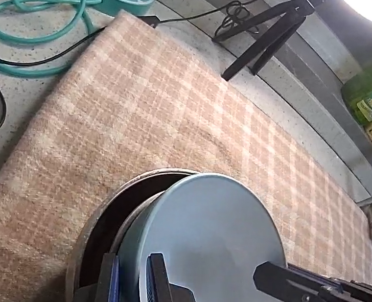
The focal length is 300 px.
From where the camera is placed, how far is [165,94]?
1.027ft

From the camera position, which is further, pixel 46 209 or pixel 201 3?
pixel 201 3

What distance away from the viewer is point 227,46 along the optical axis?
51.6cm

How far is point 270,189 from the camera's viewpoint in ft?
1.15

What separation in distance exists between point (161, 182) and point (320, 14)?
0.58 m

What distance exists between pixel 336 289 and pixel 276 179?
23.3cm

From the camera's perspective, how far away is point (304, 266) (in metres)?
0.34

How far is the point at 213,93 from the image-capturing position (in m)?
0.37

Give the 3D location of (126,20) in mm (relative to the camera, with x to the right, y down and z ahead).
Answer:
(-64, -153, 324)

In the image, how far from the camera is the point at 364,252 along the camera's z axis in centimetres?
47.0

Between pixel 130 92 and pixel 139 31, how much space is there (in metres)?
0.10

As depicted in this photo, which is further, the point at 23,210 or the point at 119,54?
the point at 119,54

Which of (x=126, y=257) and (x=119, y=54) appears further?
(x=119, y=54)

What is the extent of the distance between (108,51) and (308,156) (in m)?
0.34

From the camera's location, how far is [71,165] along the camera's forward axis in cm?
21.5

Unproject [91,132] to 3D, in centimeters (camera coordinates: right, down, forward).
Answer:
(-7.6, -1.6, 23.8)

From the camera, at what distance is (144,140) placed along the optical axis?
0.27 meters

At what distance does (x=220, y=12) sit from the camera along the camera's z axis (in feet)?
1.57

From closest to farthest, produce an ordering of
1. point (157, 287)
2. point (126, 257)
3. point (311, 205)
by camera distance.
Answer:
point (157, 287) < point (126, 257) < point (311, 205)

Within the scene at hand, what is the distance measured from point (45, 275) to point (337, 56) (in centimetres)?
68.9

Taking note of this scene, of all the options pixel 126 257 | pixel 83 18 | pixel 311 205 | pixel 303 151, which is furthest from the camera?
pixel 303 151

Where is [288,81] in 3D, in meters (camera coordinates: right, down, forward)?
(0.197, -0.133, 0.544)

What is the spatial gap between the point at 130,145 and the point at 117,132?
0.02 metres
